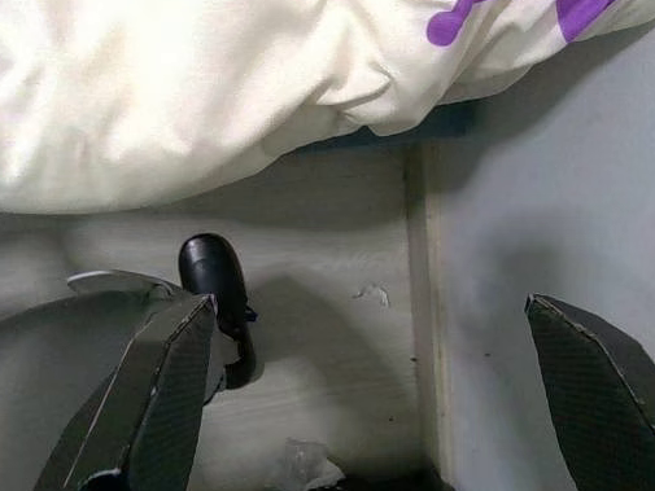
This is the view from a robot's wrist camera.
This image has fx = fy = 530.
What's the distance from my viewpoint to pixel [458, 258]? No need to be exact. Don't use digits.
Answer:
Fifty-nine centimetres
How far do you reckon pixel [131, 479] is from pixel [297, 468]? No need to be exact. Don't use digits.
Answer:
Seventy-two centimetres
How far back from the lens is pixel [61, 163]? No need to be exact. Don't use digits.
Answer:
Twenty centimetres
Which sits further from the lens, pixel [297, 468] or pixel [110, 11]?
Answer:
Pixel [297, 468]
